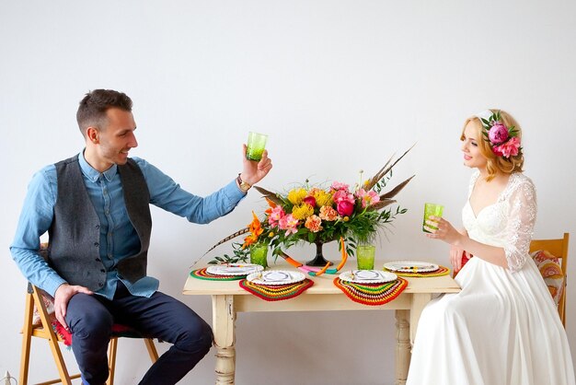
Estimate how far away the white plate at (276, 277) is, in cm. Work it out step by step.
Opposite edges: (246, 277), (306, 277)
True size: about 22.9 cm
Size in pixels = 306 - 246 = 60 px
Focal length: about 640 px
Depth = focal length * true size / size in pixels = 640 * 22.9 / 60 = 244.3 cm
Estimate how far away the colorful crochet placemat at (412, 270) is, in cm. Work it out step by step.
Opposite edges: (383, 269), (449, 269)
True size: about 26.5 cm
Size in pixels = 449 - 383 = 66 px
Depth = focal length * true size / size in pixels = 640 * 26.5 / 66 = 257.0 cm
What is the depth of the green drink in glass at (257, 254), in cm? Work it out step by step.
Opposite edges: (264, 243), (264, 268)
True size: about 10.4 cm
Size in pixels = 268 - 243 = 25 px
Depth = focal length * true size / size in pixels = 640 * 10.4 / 25 = 266.2 cm
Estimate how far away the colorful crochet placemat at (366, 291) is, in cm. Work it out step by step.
Opposite edges: (333, 284), (408, 284)
True size: about 27.5 cm
Size in pixels = 408 - 333 = 75 px
Depth = focal length * true size / size in pixels = 640 * 27.5 / 75 = 234.7 cm
